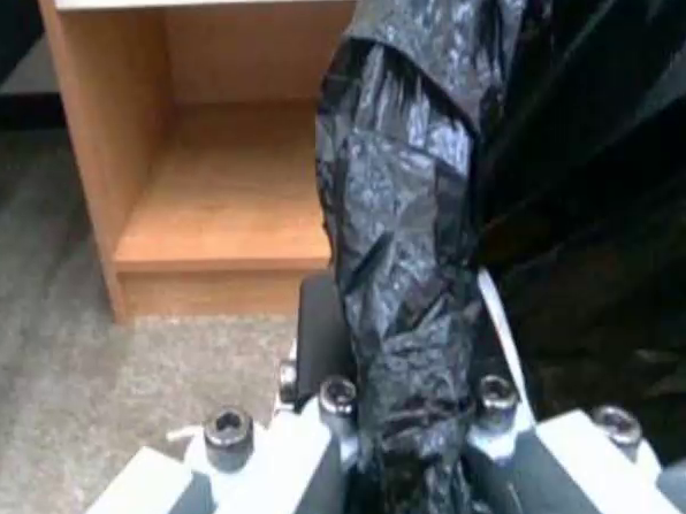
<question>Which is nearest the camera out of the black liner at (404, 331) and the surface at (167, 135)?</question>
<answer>Looks like the black liner at (404, 331).</answer>
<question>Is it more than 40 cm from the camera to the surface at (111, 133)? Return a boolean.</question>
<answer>true</answer>
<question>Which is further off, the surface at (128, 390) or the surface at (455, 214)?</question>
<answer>It's the surface at (128, 390).</answer>
